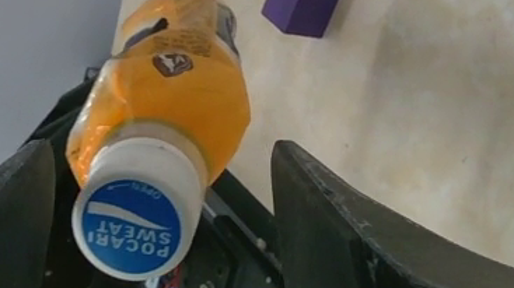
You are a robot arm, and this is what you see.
With 12 o'clock as straight ahead, which is closer to the direction of the orange bottle at (156, 133) for a viewer in front of the camera looking back at it: 3 o'clock or 9 o'clock?
Answer: 3 o'clock
If I add a logo on one half, which half makes it overlap the orange bottle at (156, 133), right or left?
Answer: left
Printing this photo line by line beginning at the top, would the white-blue cap at (140, 202) start printing later than the orange bottle at (156, 133)?
Answer: yes
If the picture were mirrored top-to-bottom, would the white-blue cap at (140, 202) then sit nearer the top edge than the orange bottle at (156, 133)?
Answer: yes
If air were blown at the white-blue cap at (140, 202) from the photo's middle outward, which way would the white-blue cap at (140, 202) be pushed, right or left?
Answer: left
